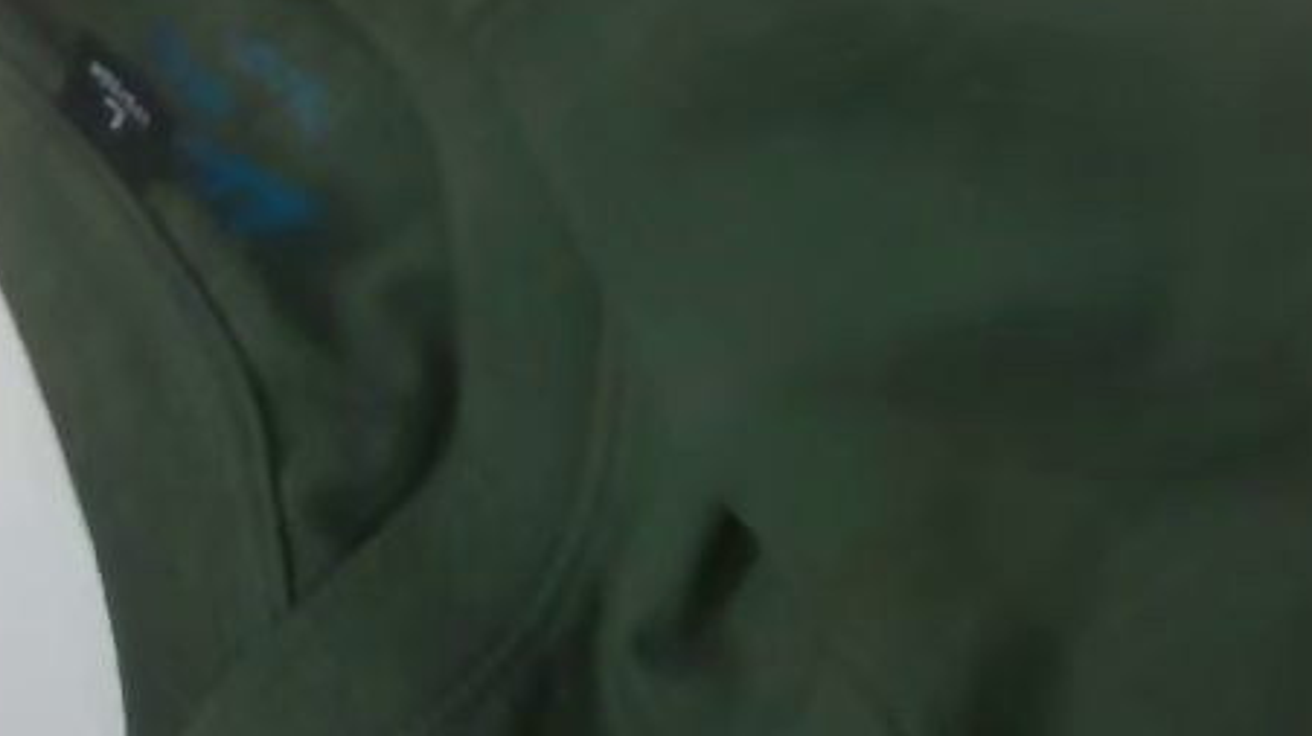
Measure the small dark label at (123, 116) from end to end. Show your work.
Real size ≈ 1.9 cm
Endpoints: (70, 63), (169, 162)
Size in the image = √((169 - 70)² + (162 - 63)²) = 140 px
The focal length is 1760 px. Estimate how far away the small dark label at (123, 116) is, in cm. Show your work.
Depth = focal length × real size / size in the image = 1760 × 1.9 / 140 = 23.9 cm
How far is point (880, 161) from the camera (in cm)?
22.6
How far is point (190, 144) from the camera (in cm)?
24.7
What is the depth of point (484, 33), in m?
0.241
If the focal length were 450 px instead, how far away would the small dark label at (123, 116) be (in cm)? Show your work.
Depth = focal length × real size / size in the image = 450 × 1.9 / 140 = 6.1 cm
